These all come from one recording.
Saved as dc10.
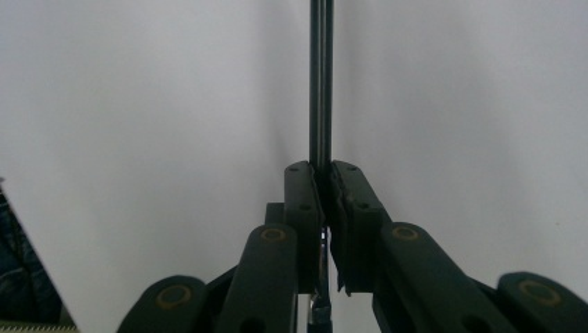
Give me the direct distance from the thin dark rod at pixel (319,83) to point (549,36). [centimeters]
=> around 12.0 cm
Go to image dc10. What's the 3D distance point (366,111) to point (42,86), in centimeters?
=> around 14.5 cm
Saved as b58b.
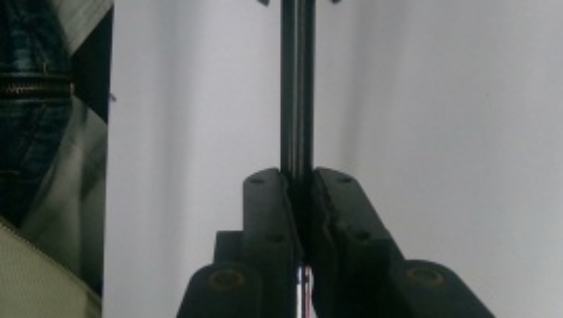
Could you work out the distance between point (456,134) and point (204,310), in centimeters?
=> around 17.1 cm
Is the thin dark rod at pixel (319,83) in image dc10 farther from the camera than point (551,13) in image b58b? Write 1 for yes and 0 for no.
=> 0
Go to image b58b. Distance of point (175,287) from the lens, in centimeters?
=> around 21.0 cm
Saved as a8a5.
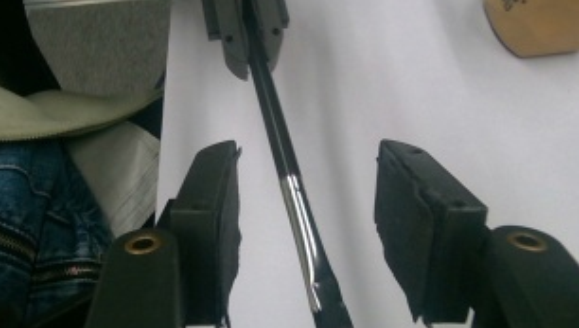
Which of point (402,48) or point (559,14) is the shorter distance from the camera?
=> point (559,14)
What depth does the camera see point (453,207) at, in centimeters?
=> around 7.1 cm
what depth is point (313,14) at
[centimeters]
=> around 31.2 cm
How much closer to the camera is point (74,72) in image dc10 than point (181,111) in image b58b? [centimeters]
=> 6.6 cm
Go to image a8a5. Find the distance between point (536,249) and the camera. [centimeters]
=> around 6.6 cm
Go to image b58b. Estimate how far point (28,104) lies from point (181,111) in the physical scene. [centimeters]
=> around 10.6 cm
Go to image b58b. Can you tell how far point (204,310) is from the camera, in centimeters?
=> around 6.0 cm
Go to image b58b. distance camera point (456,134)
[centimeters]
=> around 20.4 cm
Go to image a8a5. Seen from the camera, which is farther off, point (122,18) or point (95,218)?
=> point (122,18)
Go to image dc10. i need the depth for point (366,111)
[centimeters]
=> around 13.5 cm
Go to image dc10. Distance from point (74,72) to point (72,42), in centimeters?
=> around 1.3 cm
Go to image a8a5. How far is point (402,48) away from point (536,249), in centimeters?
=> around 25.3 cm
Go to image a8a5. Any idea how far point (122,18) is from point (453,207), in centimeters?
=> around 126.4 cm
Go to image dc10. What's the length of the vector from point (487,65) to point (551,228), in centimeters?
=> around 8.2 cm
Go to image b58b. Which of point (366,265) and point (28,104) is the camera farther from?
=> point (28,104)
